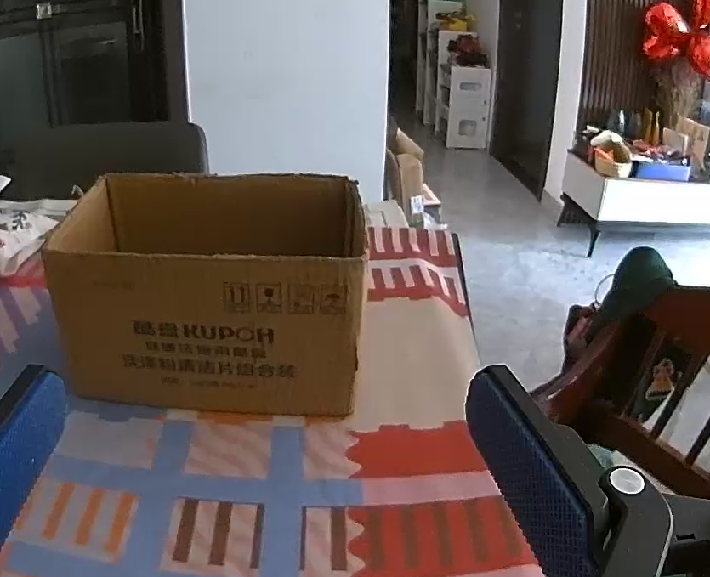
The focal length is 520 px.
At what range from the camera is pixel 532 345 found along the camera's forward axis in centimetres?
171.2

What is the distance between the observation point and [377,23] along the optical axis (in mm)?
1349

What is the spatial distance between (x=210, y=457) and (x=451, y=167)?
3090mm

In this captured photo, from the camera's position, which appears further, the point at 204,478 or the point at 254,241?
the point at 254,241

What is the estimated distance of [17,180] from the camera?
0.769 metres

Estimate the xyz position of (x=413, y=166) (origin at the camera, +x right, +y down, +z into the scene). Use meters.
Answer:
(0.188, -0.373, 1.601)

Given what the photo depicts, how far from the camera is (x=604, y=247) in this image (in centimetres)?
233.3

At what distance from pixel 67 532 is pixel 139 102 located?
1484 millimetres

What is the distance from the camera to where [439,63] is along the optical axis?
363.4 cm

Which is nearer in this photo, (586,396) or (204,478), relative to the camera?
(204,478)

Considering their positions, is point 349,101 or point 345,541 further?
point 349,101

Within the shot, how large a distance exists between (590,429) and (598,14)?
222.3 centimetres

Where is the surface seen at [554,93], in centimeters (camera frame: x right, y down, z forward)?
(115.0, -102.9, 263.4)

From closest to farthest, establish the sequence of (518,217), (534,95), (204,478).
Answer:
(204,478) < (518,217) < (534,95)

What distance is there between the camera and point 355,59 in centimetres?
139.7

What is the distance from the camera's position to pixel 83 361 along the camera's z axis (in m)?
0.371

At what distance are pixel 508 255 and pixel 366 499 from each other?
2.044 meters

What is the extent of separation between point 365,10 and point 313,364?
1262mm

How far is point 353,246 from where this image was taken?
0.428 metres

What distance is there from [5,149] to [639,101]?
283.8 cm

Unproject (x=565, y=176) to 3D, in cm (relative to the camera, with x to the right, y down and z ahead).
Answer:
(105.3, -51.5, 240.8)

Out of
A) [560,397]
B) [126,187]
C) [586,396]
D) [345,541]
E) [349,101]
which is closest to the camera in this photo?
[345,541]

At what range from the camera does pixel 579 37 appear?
2164mm
